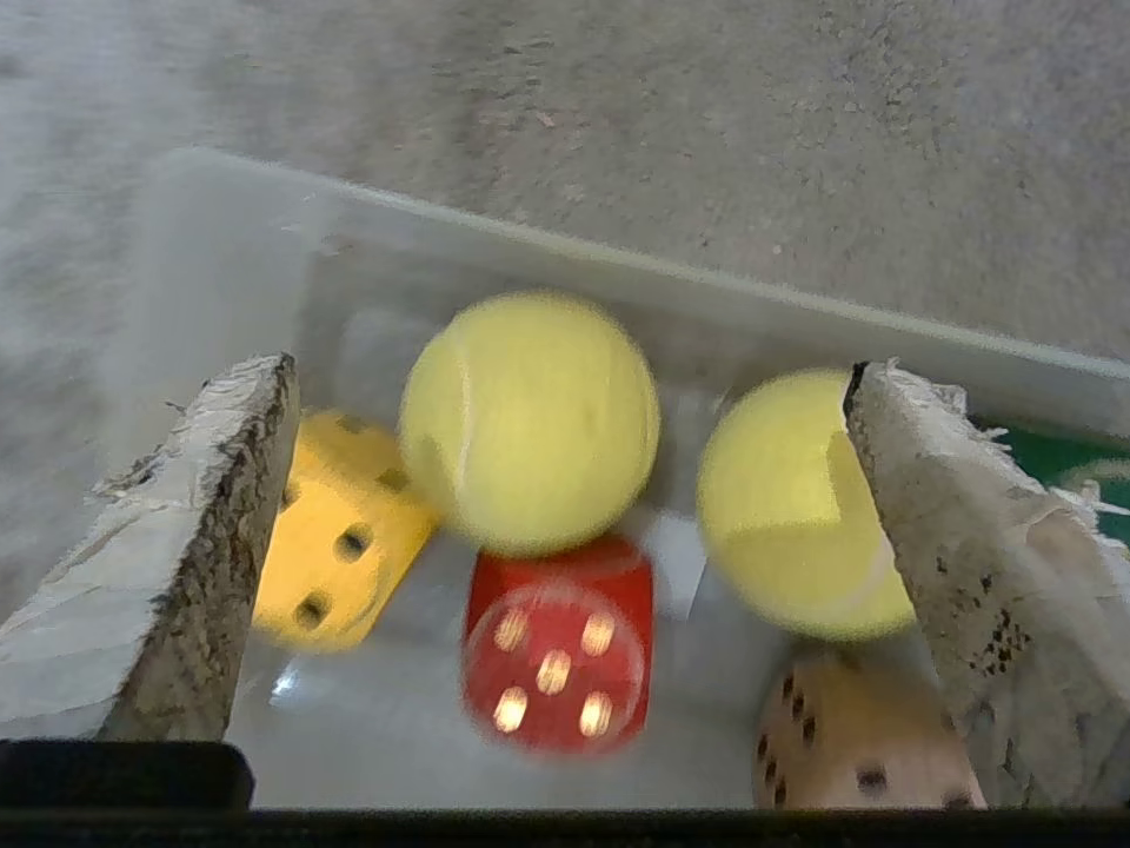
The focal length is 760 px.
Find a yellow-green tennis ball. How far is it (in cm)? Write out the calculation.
Location: (531, 404)
Edge pixels: (443, 330), (620, 516)
Apparent span = √((620 − 443)² + (516 − 330)²) = 257 px
Actual span ≈ 6.2 cm
Distance from the camera = focal length × actual span ÷ apparent span = 760 × 6.2 ÷ 257 = 18.3 cm
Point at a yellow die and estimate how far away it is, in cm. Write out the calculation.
Location: (352, 528)
Edge pixels: (323, 651), (380, 427)
Apparent span = √((380 − 323)² + (651 − 427)²) = 231 px
Actual span ≈ 6.2 cm
Distance from the camera = focal length × actual span ÷ apparent span = 760 × 6.2 ÷ 231 = 20.4 cm
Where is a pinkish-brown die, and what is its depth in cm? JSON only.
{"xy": [861, 743], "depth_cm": 18.6}
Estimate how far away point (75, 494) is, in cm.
25.3
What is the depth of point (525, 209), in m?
0.223
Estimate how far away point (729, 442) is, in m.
0.182
